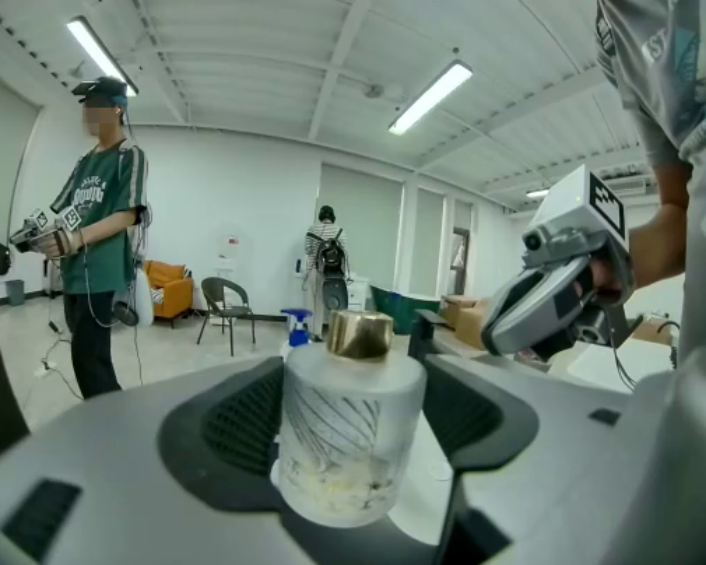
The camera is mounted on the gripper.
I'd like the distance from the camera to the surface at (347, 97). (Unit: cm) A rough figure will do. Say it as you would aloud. One hundred seventy-seven centimetres
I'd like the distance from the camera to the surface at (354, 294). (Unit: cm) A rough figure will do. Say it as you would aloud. Two hundred fifty-six centimetres
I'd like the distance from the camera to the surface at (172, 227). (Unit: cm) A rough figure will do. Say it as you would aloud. Two hundred nineteen centimetres
